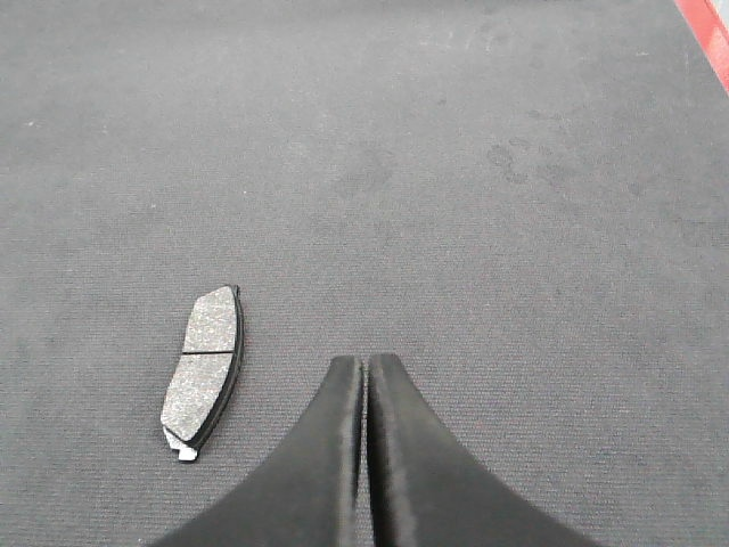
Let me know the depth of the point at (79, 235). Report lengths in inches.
16.7 inches

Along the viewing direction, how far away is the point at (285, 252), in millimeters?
397 millimeters

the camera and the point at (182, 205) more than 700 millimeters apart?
nope

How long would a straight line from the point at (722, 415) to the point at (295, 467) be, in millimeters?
309 millimeters

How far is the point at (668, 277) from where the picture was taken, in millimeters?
358 millimeters

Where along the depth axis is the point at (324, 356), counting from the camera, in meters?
0.344 meters

